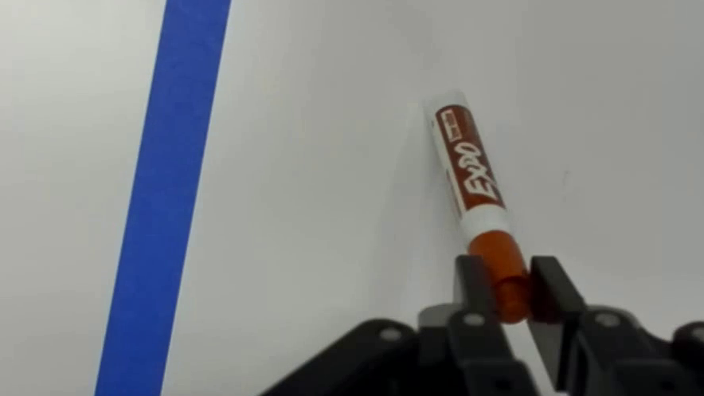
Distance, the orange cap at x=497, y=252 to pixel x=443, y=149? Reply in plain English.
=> The distance of the orange cap at x=497, y=252 from pixel x=443, y=149 is about 6 cm.
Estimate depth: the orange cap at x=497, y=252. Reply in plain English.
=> Relative to the camera, the orange cap at x=497, y=252 sits at a depth of 17 cm.
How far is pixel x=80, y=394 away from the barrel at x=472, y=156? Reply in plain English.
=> A string stretched from pixel x=80, y=394 to the barrel at x=472, y=156 would measure 17 cm.
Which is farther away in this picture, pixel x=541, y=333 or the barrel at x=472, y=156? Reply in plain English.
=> Given pixel x=541, y=333 and the barrel at x=472, y=156, the farther one from the lens is the barrel at x=472, y=156.
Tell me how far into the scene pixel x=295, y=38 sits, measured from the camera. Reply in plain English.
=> The photo places pixel x=295, y=38 at a depth of 25 cm.
